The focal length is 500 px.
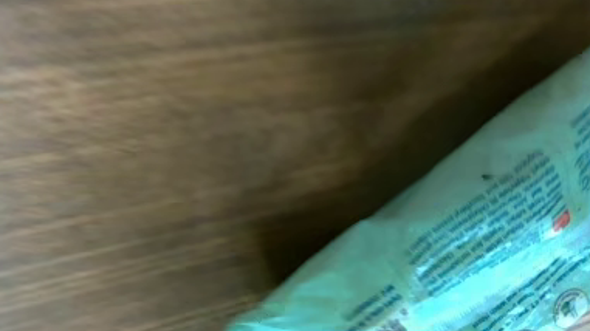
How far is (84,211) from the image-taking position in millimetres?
102

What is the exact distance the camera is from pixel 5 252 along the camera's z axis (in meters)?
0.10

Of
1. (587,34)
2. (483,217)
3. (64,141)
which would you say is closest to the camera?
(64,141)

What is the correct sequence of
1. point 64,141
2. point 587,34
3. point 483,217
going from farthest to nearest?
point 587,34, point 483,217, point 64,141

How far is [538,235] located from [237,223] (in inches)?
2.89

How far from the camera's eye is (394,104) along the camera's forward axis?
0.395 feet

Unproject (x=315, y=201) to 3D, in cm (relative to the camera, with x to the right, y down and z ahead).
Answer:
(0.5, 0.9, 12.4)

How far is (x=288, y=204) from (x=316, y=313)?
0.03 meters

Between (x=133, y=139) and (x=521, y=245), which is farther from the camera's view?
(x=521, y=245)

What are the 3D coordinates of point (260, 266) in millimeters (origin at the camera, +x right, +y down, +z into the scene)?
(-9, 26, 127)

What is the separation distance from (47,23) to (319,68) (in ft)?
0.17

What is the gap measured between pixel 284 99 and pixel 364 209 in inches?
1.59

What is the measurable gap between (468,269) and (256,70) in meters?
0.07

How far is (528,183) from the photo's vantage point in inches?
4.57

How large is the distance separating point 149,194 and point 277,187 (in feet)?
0.10

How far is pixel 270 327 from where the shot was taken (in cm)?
10.8

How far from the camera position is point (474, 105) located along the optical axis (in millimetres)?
131

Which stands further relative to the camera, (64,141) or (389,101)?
(389,101)

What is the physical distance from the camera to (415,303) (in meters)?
0.11

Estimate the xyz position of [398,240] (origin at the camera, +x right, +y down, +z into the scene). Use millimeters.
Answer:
(23, 17, 112)

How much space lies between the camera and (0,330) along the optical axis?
106 millimetres

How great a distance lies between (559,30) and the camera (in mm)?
131

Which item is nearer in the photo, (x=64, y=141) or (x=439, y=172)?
(x=64, y=141)
